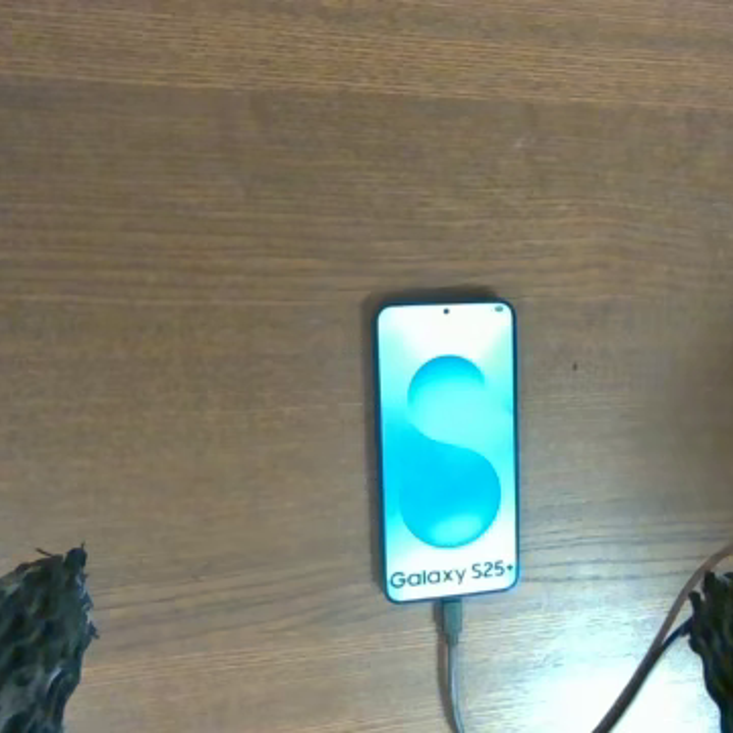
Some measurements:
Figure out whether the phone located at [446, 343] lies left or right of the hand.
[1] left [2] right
2
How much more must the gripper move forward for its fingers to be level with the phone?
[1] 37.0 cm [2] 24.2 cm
2
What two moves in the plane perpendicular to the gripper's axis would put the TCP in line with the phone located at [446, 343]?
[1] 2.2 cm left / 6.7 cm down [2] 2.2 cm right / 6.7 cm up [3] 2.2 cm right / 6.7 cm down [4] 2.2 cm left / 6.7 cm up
3
